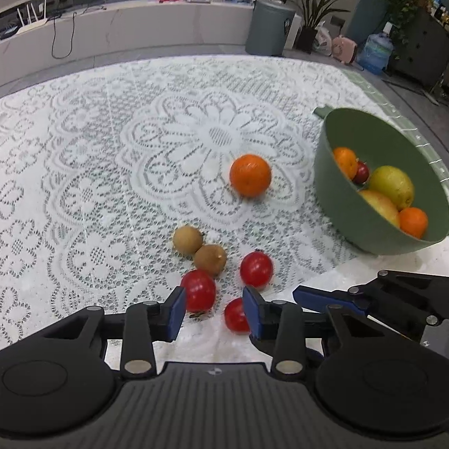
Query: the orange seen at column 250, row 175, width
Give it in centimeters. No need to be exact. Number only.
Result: 4
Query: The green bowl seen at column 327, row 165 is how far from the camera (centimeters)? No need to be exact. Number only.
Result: 22
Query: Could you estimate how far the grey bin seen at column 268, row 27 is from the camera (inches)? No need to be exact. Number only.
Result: 46
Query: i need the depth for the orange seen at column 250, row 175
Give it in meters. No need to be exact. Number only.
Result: 0.25
